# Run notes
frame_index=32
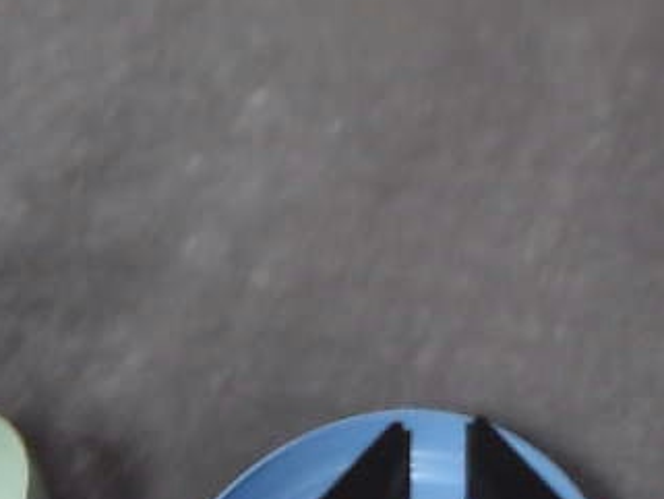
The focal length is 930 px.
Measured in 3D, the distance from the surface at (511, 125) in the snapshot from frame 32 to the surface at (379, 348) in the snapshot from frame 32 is 180 mm.
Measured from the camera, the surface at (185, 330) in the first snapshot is 545 mm away.
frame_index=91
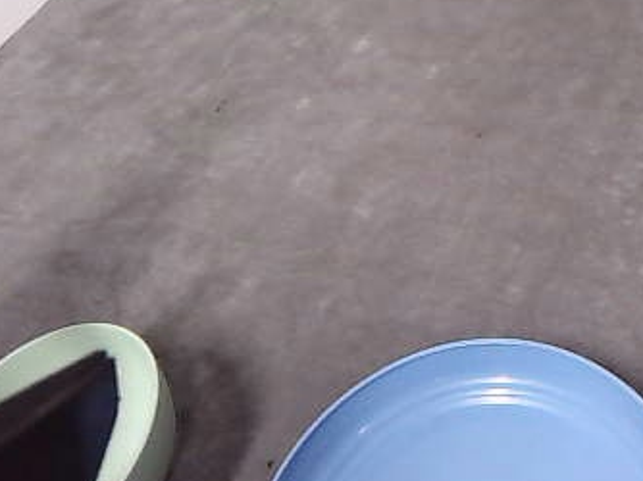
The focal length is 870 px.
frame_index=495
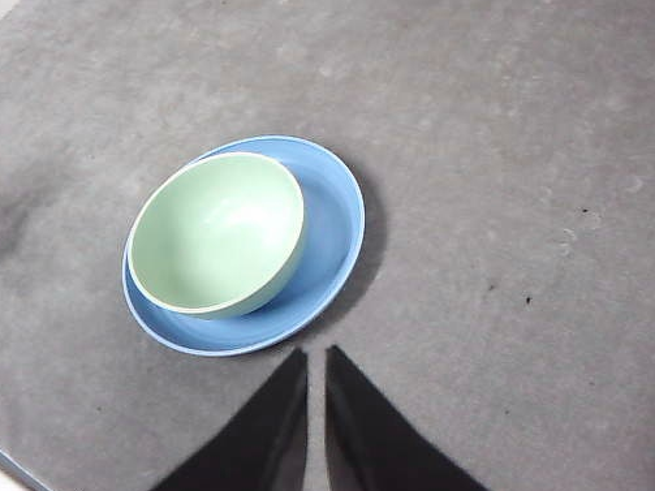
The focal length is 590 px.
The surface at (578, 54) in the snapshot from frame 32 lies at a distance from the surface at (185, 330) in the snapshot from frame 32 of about 307 mm.
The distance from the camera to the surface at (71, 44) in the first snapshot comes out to 842 mm.
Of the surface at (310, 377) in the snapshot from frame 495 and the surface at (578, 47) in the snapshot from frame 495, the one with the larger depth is the surface at (578, 47) in the snapshot from frame 495.
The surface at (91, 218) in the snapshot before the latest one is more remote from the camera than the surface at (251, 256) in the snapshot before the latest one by 95 mm.
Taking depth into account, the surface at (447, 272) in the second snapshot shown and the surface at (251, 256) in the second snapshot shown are 137 mm apart.
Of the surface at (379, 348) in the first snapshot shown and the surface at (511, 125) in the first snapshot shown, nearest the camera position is the surface at (379, 348) in the first snapshot shown.
